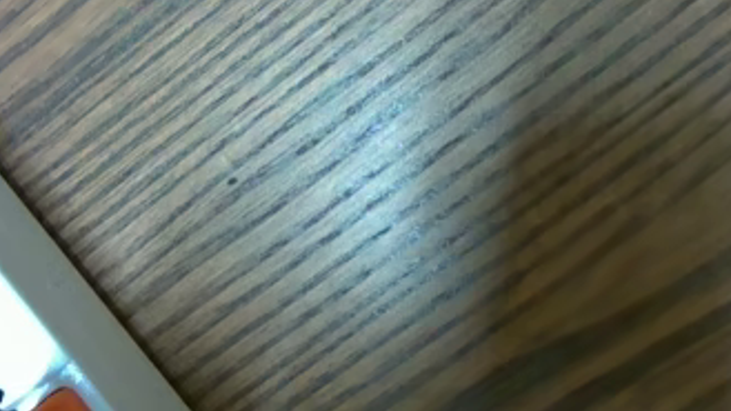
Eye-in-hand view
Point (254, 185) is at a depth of 0.12 m.
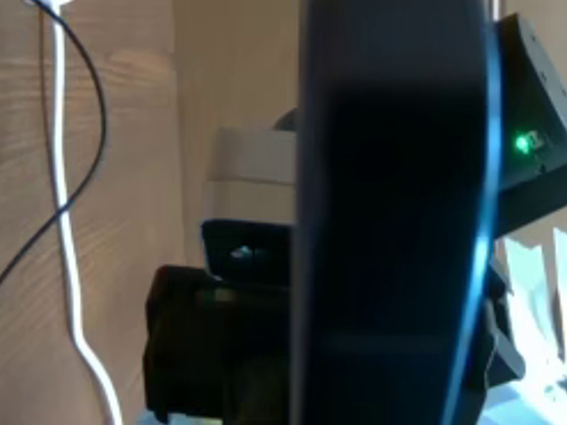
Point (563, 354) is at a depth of 1.09 m.
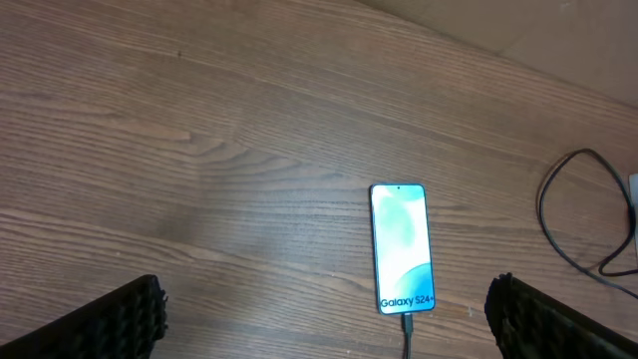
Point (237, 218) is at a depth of 0.37 m.
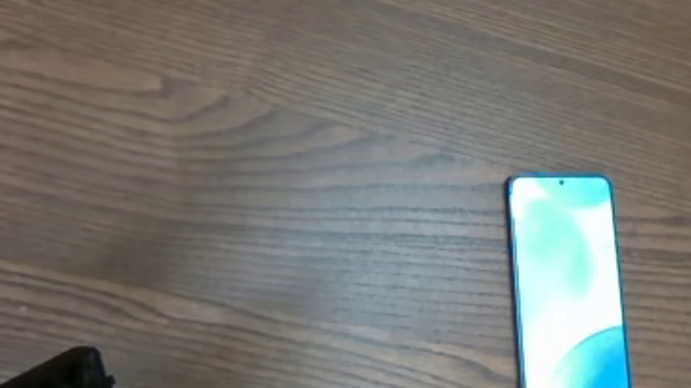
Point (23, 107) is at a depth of 0.37 m.
